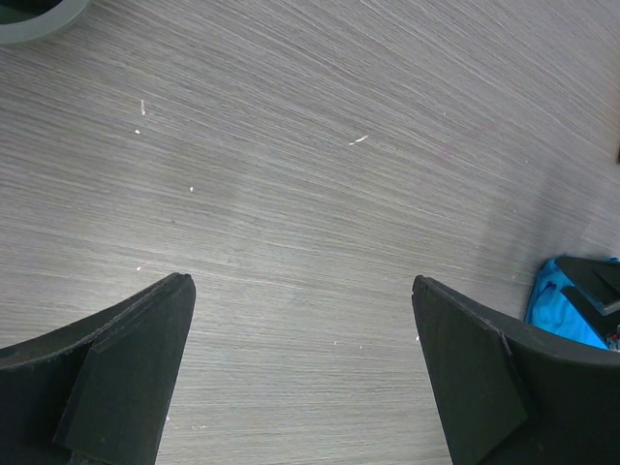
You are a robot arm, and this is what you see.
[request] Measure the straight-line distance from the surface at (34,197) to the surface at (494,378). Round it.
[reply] 29 cm
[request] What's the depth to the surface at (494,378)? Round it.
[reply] 8 cm
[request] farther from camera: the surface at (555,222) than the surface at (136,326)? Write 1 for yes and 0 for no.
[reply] 1
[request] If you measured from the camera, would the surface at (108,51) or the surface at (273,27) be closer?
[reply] the surface at (108,51)
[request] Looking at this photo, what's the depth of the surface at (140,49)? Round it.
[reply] 26 cm
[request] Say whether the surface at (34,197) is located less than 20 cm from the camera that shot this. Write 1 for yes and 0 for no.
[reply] 0
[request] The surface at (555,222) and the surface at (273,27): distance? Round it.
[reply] 46 cm
